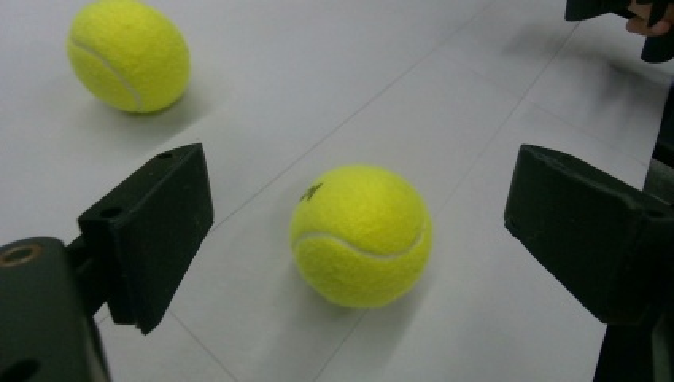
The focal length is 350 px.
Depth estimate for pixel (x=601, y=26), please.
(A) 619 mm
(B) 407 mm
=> (B)
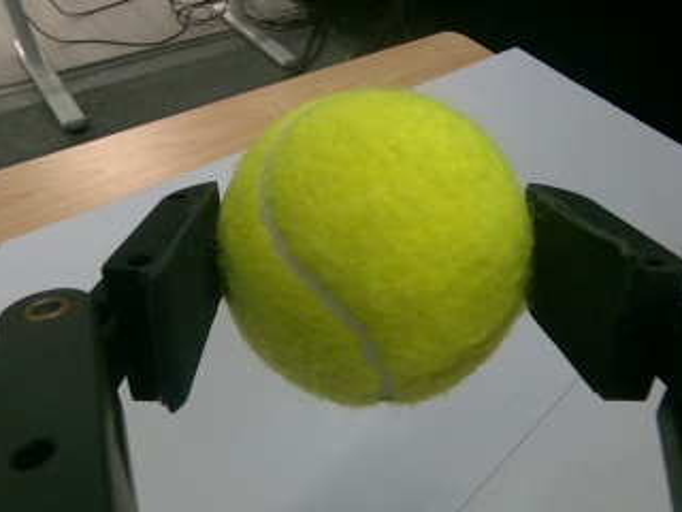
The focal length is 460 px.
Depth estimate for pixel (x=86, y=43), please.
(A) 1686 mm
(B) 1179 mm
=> (A)
